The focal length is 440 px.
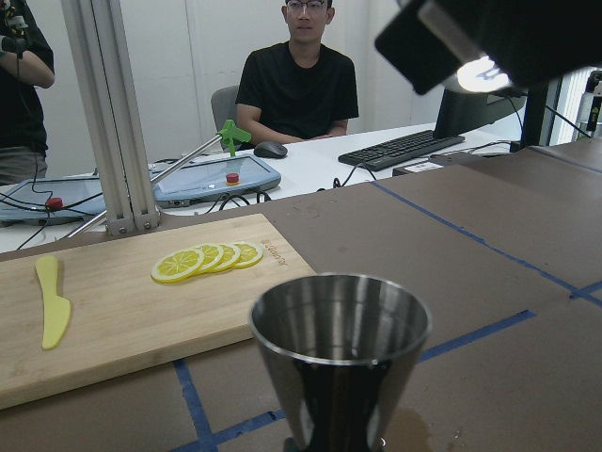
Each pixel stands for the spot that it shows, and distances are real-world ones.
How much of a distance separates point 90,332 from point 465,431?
0.318 m

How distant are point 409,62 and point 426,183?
680 millimetres

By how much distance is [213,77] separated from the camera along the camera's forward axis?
8.073 ft

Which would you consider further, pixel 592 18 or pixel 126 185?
pixel 126 185

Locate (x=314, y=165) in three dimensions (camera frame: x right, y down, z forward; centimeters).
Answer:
(3.7, -17.7, 122.4)

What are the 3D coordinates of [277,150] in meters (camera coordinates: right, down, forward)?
(-0.073, -0.233, 1.305)

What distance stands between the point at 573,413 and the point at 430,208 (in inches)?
15.29

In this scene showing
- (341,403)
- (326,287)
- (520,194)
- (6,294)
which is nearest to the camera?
(341,403)

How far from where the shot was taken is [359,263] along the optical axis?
20.64 inches

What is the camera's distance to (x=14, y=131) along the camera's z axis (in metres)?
1.342

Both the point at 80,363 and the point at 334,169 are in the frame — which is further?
the point at 334,169

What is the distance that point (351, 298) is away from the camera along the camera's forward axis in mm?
145

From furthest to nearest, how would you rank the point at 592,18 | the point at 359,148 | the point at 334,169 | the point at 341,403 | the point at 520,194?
the point at 359,148, the point at 334,169, the point at 520,194, the point at 341,403, the point at 592,18

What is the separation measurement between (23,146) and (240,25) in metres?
1.471

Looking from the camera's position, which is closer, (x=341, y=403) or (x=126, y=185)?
(x=341, y=403)

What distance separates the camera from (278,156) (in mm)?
1293

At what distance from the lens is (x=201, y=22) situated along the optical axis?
2.327 metres

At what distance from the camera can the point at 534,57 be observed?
0.070 meters

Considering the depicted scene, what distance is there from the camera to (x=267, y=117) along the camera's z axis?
178.0 centimetres

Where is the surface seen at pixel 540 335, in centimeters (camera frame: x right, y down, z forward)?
(21.8, 9.8, 39.8)

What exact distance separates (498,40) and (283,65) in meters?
1.773

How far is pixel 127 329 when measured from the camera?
39.3 cm

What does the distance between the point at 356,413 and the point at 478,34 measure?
8.8 centimetres
